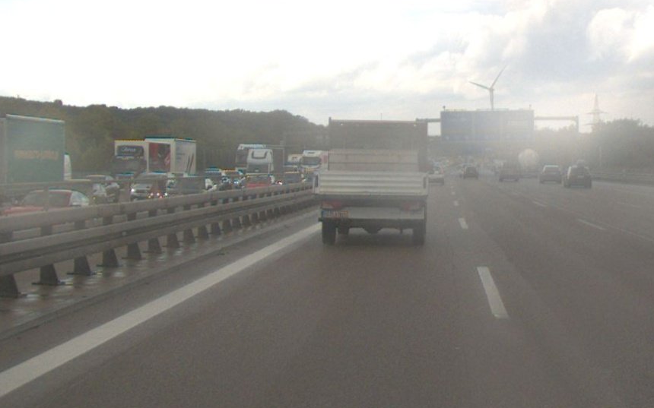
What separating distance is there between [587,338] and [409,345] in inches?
62.7

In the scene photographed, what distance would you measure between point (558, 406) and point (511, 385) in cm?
84

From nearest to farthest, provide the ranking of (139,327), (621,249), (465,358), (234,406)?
(234,406) < (465,358) < (139,327) < (621,249)

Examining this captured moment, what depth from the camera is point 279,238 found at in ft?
80.9

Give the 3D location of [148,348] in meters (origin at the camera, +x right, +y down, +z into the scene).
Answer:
(-1.43, 1.12, 10.30)

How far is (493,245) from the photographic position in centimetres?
2269

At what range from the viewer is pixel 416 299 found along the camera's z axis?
44.5 feet

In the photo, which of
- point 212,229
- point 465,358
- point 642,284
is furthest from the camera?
point 212,229

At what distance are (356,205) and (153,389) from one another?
1547cm

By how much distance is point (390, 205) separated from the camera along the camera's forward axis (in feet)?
77.7

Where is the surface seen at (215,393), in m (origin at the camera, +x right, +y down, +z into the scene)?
(-0.72, 1.19, 8.25)

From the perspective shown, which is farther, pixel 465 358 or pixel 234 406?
pixel 465 358

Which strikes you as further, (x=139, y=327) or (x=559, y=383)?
(x=139, y=327)

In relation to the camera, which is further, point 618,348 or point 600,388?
point 618,348

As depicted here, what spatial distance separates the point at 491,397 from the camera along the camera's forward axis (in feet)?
26.0

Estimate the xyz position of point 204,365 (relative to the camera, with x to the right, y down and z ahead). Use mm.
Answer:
(-895, 1142, 9403)

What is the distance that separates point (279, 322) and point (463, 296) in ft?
9.69

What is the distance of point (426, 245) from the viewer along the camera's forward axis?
72.3ft

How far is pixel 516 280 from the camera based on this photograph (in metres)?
15.8

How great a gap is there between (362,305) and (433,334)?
2.30 meters

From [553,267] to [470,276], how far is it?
6.71ft

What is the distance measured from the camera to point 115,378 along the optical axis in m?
8.73

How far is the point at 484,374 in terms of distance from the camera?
8939 mm
